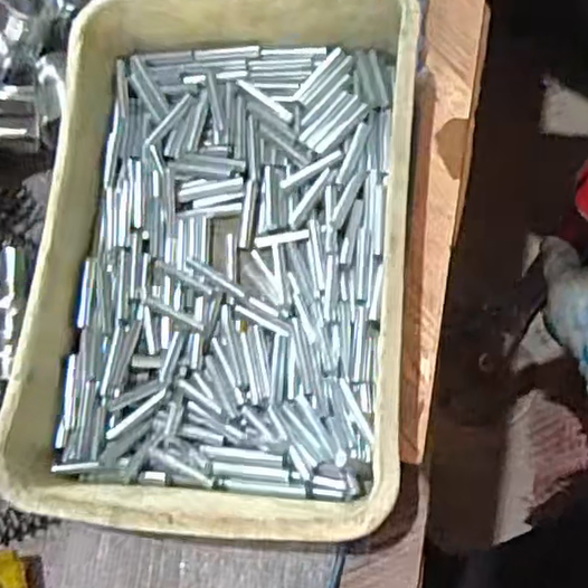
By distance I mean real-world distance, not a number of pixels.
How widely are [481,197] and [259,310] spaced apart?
786 mm

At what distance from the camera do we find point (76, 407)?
0.870 feet

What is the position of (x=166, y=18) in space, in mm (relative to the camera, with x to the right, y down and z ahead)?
(-52, -112, 291)

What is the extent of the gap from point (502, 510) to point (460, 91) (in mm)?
575

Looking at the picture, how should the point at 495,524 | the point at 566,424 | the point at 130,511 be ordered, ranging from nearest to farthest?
the point at 130,511
the point at 566,424
the point at 495,524

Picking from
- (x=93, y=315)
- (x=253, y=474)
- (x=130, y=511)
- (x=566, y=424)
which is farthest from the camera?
(x=566, y=424)

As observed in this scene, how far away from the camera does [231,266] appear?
0.916 ft

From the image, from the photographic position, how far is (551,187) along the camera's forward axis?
3.195 feet

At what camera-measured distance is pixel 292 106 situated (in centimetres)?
29.7

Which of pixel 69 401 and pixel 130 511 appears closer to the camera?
pixel 130 511

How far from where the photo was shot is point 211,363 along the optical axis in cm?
27.1

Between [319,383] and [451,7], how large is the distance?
0.175 meters

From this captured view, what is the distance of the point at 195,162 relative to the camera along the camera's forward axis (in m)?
0.296

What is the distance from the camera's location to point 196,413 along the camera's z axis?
0.265 metres

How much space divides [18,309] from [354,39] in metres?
0.171

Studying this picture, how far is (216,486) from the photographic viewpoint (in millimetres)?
250

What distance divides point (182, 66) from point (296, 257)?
100 mm

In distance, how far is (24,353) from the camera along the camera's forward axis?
0.248 m

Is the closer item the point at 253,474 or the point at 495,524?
the point at 253,474

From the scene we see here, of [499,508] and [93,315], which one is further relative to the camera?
[499,508]

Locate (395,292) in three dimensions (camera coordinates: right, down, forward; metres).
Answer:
(0.033, -0.001, 0.229)

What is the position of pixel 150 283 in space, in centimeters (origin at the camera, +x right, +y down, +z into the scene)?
(-5.8, -0.4, 28.7)

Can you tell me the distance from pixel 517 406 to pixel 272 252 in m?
0.591
